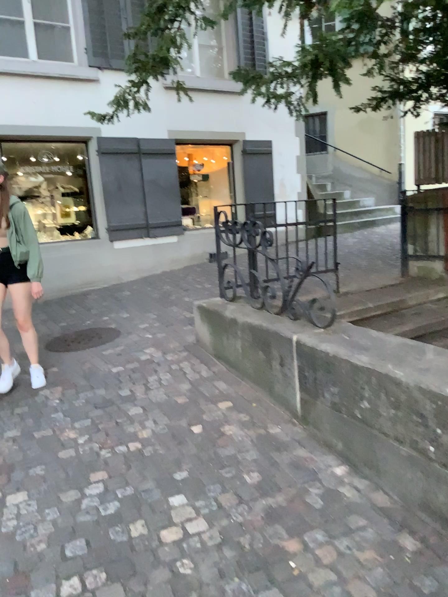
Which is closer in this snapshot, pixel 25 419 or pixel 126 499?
pixel 126 499

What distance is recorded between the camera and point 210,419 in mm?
3096

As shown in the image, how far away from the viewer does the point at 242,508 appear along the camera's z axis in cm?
227

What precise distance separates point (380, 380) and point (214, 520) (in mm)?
976

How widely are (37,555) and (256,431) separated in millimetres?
1346

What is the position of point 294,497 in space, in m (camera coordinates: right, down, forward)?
(0.33, 0.97, 2.34)

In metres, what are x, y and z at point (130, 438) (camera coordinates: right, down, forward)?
(-0.54, 0.86, 2.92)

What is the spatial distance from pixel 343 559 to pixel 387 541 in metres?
0.22

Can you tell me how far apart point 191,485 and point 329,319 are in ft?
4.57

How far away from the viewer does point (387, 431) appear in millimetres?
2285

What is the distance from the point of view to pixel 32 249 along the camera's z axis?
355 cm

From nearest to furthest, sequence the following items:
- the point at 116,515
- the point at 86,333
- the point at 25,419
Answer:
the point at 116,515 → the point at 25,419 → the point at 86,333

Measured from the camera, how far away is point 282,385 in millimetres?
3115

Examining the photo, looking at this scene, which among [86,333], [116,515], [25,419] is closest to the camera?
[116,515]

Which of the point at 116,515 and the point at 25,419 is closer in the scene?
the point at 116,515

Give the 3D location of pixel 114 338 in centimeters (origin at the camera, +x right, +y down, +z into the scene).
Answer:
(-103, 44, 469)

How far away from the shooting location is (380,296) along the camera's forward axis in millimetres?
4992

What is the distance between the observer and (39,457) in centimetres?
279

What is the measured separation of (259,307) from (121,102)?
1.77 metres

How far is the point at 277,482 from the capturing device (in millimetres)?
2455

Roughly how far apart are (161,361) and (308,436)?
1.58 metres

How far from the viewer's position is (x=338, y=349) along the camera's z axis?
2619 mm
